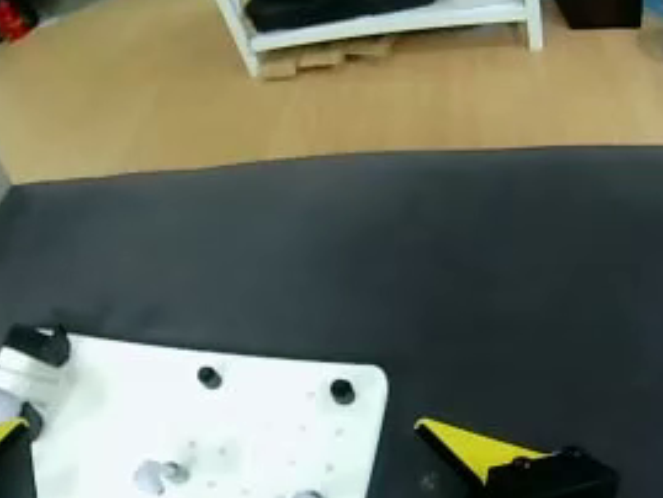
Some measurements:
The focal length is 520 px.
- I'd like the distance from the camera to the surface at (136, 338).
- ~34.1cm
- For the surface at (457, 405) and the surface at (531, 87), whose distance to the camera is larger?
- the surface at (531, 87)
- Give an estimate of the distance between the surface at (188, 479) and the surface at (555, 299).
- ~23.0cm
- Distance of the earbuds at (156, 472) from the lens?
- ~24.5cm
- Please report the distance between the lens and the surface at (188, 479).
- ~25.9cm
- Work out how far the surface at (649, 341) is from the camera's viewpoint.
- ~25.1cm
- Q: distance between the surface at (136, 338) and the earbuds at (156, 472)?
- ~11.9cm
